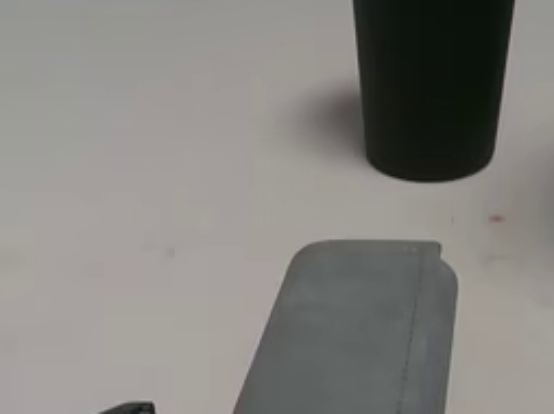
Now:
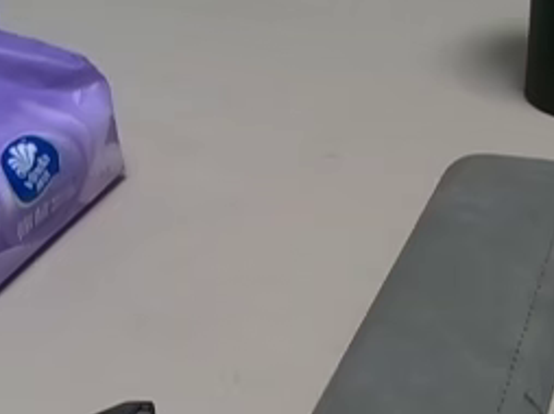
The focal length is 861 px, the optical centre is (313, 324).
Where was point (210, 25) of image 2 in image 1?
[28, 112]
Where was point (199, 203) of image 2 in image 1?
[28, 325]
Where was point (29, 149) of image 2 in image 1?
out of view
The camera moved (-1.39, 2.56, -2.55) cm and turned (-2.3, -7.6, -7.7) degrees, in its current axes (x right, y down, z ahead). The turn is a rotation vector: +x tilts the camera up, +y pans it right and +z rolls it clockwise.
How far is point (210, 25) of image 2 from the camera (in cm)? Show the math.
In image 1: (28, 112)
Lens distortion: small
Without the rotation = (28, 112) rotated by (2.3, 7.6, 7.7) degrees = (179, 54)
Parallax in x = 179 - 210 = -31 px
Pixels from centre = 179 - 313 = -134 px
Depth = (focal length * move right - pixels from centre * move ahead) / parallax = (861 * (-1.39) - (-134) * (-2.55)) / (-31) = (-1196.79 - 341.7) / (-31) = -1538.49 / (-31) = 49.6 cm
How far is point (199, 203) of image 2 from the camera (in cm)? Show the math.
In image 1: (28, 325)
Lens distortion: small
Without the rotation = (28, 325) rotated by (2.3, 7.6, 7.7) degrees = (154, 262)
Parallax in y = 262 - 203 = 59 px
Pixels from centre = 262 - 324 = -62 px
Depth = (focal length * move down - pixels from centre * move ahead) / parallax = (861 * 2.56 - (-62) * (-2.55)) / 59 = (2204.16 - 158.1) / 59 = 2046.06 / 59 = 34.7 cm
